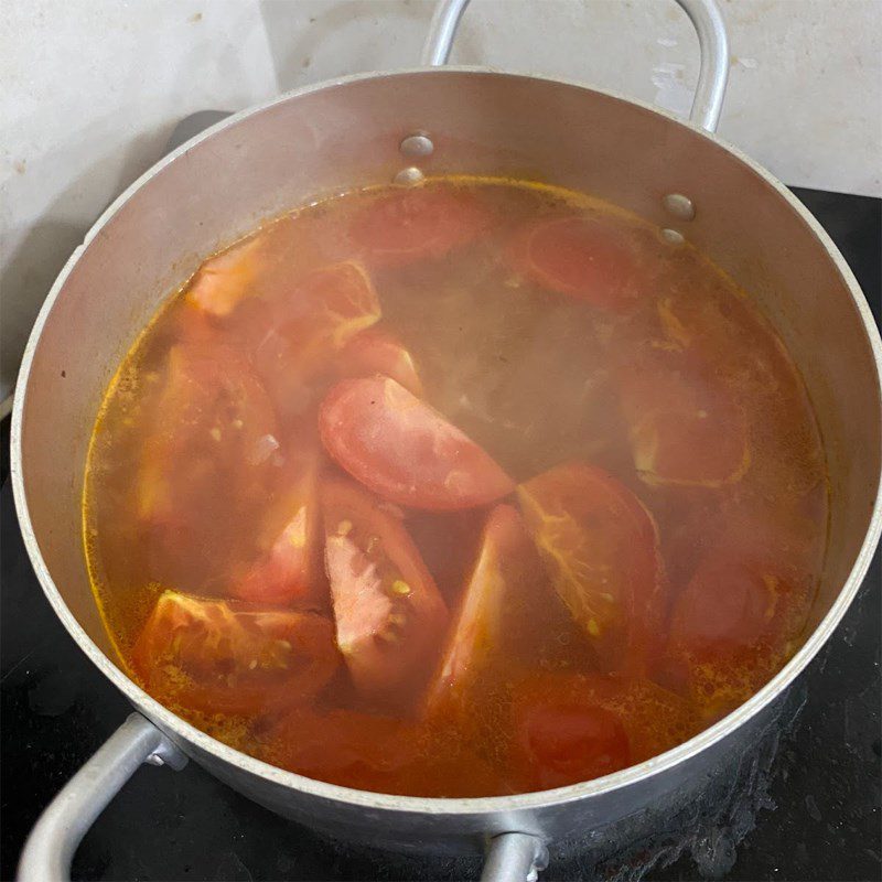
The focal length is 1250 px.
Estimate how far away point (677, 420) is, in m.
0.395
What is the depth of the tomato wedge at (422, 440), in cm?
38.8
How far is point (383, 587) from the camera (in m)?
0.363
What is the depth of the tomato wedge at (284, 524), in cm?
37.6
